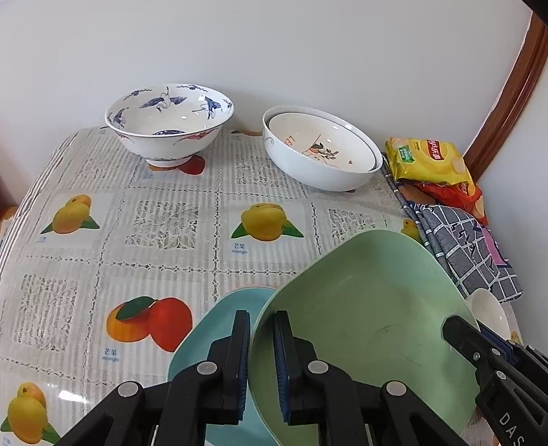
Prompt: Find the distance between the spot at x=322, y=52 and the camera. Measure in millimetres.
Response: 373 mm.

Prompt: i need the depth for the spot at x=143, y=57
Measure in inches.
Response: 12.5 in.

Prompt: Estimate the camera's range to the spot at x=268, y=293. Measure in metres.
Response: 0.220 m.

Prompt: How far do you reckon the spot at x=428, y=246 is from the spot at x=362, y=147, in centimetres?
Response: 19.7 cm.

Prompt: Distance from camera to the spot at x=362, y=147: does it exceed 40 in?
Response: No.

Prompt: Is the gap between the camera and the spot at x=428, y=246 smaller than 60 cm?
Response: Yes.

